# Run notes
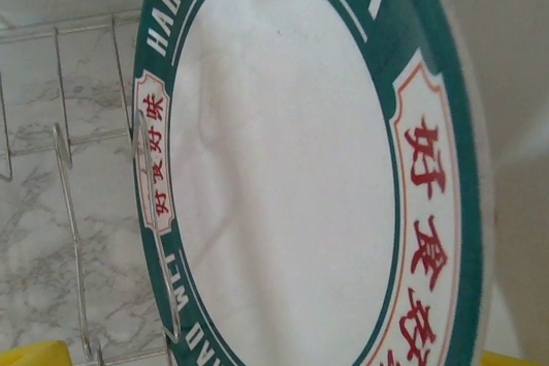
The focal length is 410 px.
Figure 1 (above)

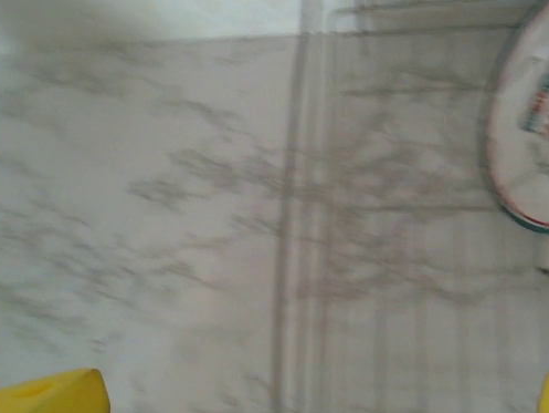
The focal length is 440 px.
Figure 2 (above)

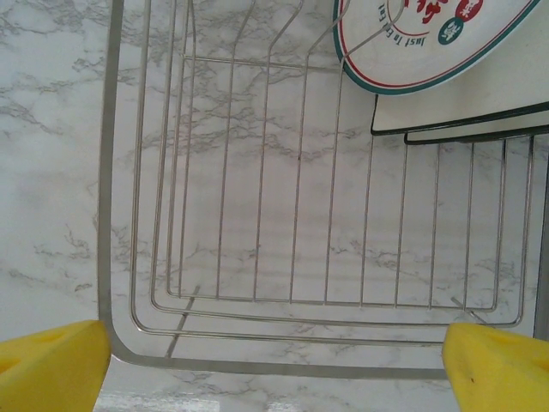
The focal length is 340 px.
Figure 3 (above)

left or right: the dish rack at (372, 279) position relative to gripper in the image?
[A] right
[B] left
A

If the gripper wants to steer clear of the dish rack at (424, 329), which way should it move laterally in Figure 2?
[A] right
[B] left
B

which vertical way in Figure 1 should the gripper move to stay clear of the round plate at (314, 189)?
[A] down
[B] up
A

